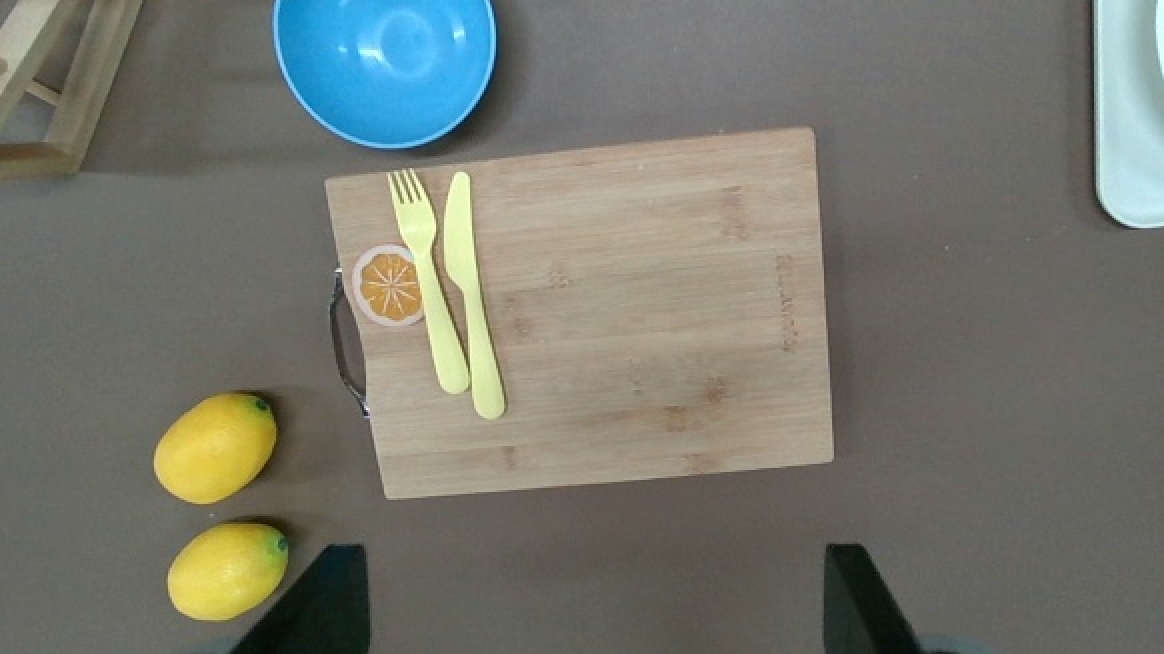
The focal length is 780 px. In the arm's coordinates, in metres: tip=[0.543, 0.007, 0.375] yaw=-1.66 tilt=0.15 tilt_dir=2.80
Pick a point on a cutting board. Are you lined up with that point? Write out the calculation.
Cutting board: at (651, 271)
Going straight down, the gripper lands at: (651, 232)
Offset right in the image ≈ -0.002 m
Offset up in the image ≈ -0.026 m
Image right, in the arm's axes = (cos(yaw), sin(yaw)) = (cos(-1.66), sin(-1.66)) = (-0.089, -0.996)
Image up, in the arm's axes = (-sin(yaw), cos(yaw)) = (0.996, -0.089)
Move = offset right × image right + offset up × image up = -0.002 × (-0.089, -0.996) + (-0.026) × (0.996, -0.089) = (-0.026, 0.004) m
Target = tip + move = (0.543, 0.007) + (-0.026, 0.004) = (0.517, 0.011) m
Distance to move = √((-0.026)² + 0.004²) = 0.026 m
Lined up (within 0.02 m)? 0.026 ≥ 0.02, so no
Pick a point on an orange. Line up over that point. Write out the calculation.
Orange: at (385, 279)
Going straight down, the gripper lands at: (651, 232)
Offset right in the image ≈ -0.184 m
Offset up in the image ≈ -0.028 m
Image right, in the arm's axes = (cos(yaw), sin(yaw)) = (cos(-1.66), sin(-1.66)) = (-0.089, -0.996)
Image up, in the arm's axes = (-sin(yaw), cos(yaw)) = (0.996, -0.089)
Move = offset right × image right + offset up × image up = -0.184 × (-0.089, -0.996) + (-0.028) × (0.996, -0.089) = (-0.012, 0.186) m
Target = tip + move = (0.543, 0.007) + (-0.012, 0.186) = (0.531, 0.193) m
Distance to move = √((-0.012)² + 0.186²) = 0.186 m
Lined up before moving (within 0.02 m)? 0.186 ≥ 0.02, so no
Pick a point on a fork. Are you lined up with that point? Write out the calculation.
Fork: at (411, 201)
Going straight down, the gripper lands at: (651, 232)
Offset right in the image ≈ -0.162 m
Offset up in the image ≈ 0.026 m
Image right, in the arm's axes = (cos(yaw), sin(yaw)) = (cos(-1.66), sin(-1.66)) = (-0.089, -0.996)
Image up, in the arm's axes = (-sin(yaw), cos(yaw)) = (0.996, -0.089)
Move = offset right × image right + offset up × image up = -0.162 × (-0.089, -0.996) + 0.026 × (0.996, -0.089) = (0.040, 0.159) m
Target = tip + move = (0.543, 0.007) + (0.040, 0.159) = (0.583, 0.166) m
Distance to move = √(0.040² + 0.159²) = 0.164 m
Lined up (within 0.02 m)? 0.164 ≥ 0.02, so no
